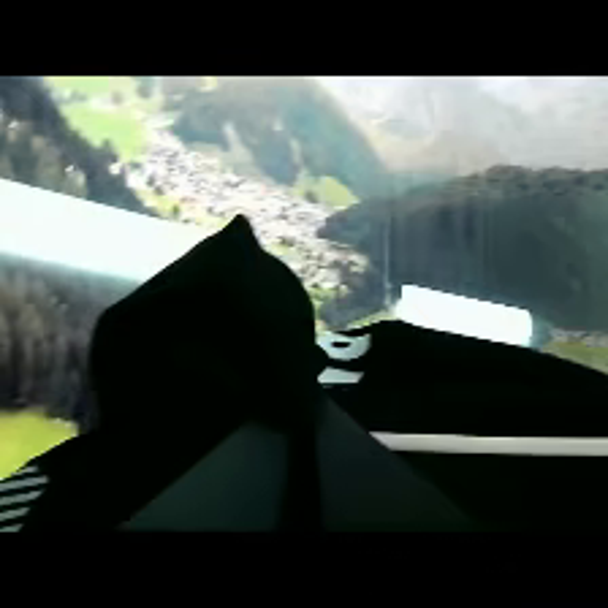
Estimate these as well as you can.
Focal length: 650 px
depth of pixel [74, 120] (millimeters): 475
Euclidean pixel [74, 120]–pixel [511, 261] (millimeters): 512
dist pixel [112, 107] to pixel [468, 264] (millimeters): 410
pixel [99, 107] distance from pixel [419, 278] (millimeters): 348
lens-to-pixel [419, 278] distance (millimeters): 663
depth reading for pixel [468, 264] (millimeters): 712
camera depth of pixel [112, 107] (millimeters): 495
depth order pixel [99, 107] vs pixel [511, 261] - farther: pixel [511, 261]
